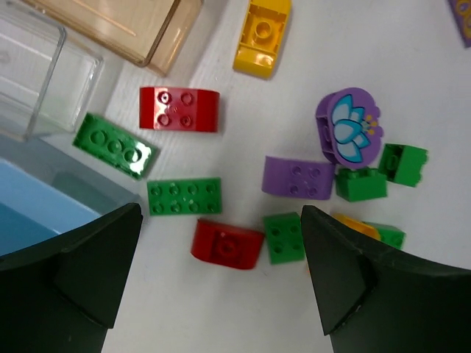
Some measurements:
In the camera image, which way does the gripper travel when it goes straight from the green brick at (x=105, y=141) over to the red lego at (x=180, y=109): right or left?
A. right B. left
A.
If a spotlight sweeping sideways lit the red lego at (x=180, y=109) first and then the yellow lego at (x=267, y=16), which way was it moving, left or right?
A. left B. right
B.
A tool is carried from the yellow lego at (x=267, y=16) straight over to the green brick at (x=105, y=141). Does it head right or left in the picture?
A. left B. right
A.
